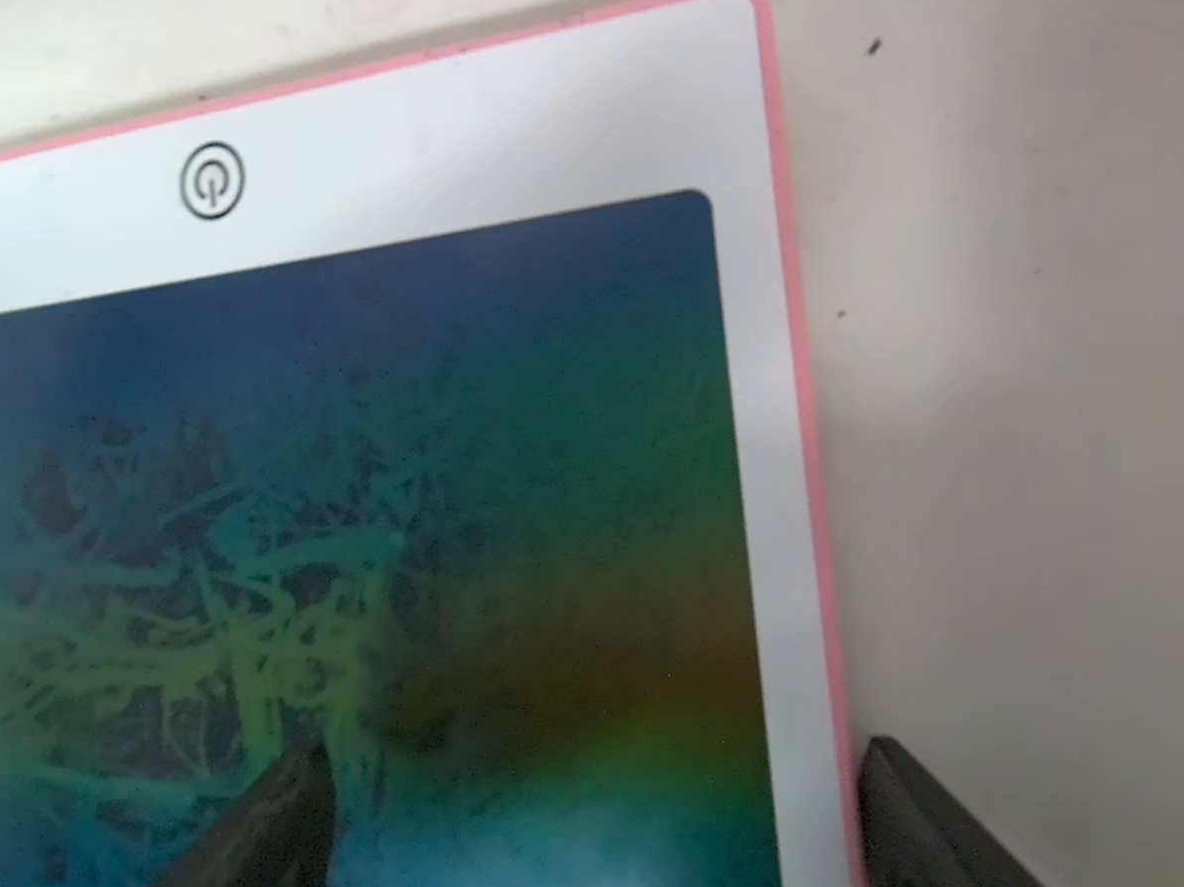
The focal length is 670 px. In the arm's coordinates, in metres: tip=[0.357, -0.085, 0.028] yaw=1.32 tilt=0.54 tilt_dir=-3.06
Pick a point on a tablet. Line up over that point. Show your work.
Tablet: pixel (379, 454)
Spot straight below the gripper: (606, 780)
Gap right in the picture ~ -0.036 m
Gap up in the picture ~ 0.044 m
Picture right, in the arm's axes = (cos(yaw), sin(yaw)) = (cos(1.32), sin(1.32)) = (0.248, 0.969)
Picture up, in the arm's axes = (-sin(yaw), cos(yaw)) = (-0.969, 0.248)
Move = gap right * picture right + gap up * picture up = -0.036 * (0.248, 0.969) + 0.044 * (-0.969, 0.248) = (-0.052, -0.024) m
New position = tip + move = (0.357, -0.085) + (-0.052, -0.024) = (0.305, -0.109) m
Distance to move = sqrt((-0.052)**2 + (-0.024)**2) = 0.057 m
Lined up before the move (within 0.02 m)? 0.057 >= 0.02, so no
